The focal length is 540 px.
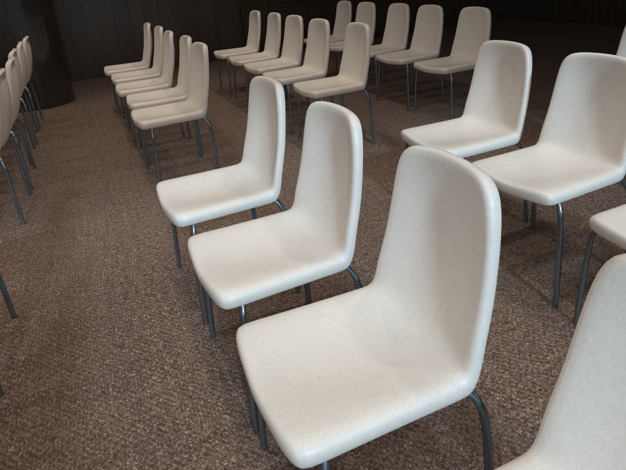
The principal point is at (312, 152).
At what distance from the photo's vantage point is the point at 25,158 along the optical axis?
14.7ft

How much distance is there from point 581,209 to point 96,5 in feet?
23.5

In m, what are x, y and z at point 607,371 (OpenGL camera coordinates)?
(0.48, -0.36, -0.87)

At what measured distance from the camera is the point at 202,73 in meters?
3.76

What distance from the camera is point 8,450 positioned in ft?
5.43

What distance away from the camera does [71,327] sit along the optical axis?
2229mm

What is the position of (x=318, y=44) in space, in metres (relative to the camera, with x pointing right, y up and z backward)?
(0.05, 0.95, -4.76)

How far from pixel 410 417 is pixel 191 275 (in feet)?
5.37

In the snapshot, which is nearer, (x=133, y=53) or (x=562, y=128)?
(x=562, y=128)

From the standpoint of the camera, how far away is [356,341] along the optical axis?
4.36 feet

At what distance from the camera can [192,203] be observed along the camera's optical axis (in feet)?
7.15

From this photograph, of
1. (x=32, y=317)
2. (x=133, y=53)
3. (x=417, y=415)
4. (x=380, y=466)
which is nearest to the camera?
(x=417, y=415)

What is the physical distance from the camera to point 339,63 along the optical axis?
760 centimetres

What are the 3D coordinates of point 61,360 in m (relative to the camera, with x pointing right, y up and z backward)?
(-0.96, -0.79, -2.04)

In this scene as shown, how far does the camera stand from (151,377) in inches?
75.1

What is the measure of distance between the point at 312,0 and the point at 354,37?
5253 millimetres

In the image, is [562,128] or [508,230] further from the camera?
[508,230]

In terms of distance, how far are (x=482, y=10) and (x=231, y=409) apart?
149 inches

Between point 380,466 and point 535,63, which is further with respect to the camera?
point 535,63

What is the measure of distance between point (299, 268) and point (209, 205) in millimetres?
629

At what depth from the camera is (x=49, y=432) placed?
5.61ft

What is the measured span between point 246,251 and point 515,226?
5.16 ft

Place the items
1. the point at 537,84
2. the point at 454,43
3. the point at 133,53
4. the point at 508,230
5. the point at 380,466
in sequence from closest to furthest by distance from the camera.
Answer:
the point at 380,466 → the point at 508,230 → the point at 454,43 → the point at 537,84 → the point at 133,53
